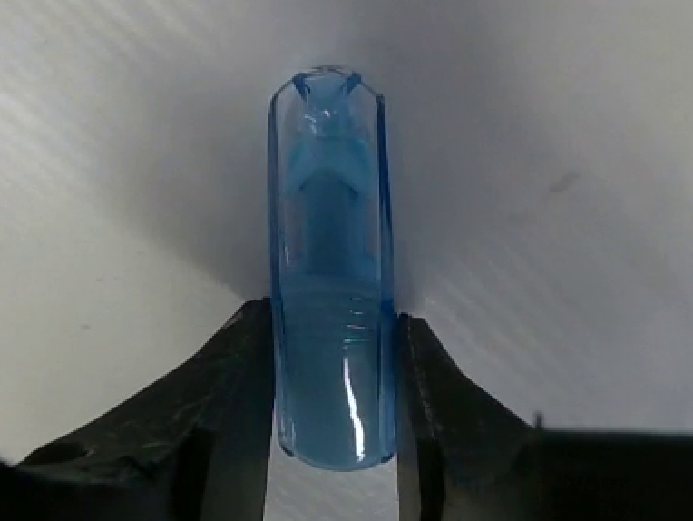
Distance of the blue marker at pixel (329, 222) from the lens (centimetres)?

14.0 centimetres

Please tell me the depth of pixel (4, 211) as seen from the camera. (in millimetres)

145 millimetres

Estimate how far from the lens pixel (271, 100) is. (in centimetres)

13.6 centimetres

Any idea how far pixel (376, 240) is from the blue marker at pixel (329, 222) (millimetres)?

11 millimetres

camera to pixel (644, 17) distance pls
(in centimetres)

13.0 centimetres

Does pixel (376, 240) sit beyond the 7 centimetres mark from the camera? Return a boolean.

true

